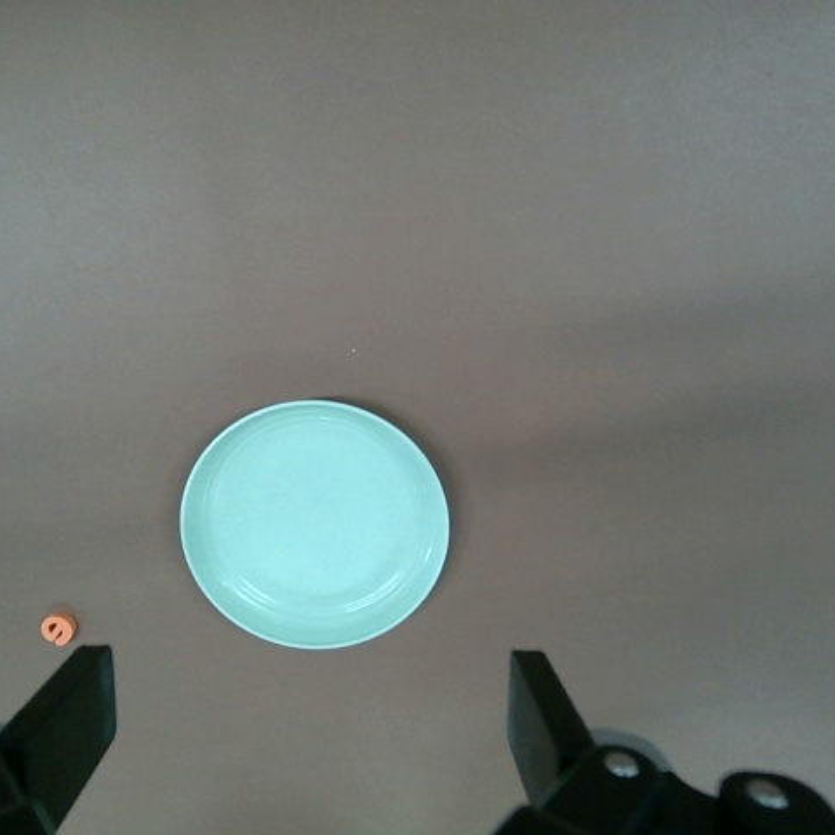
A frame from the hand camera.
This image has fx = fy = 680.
**Question:** For alignment with the blue plate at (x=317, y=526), would you move the gripper left or right?
A. right B. left
**Answer:** B

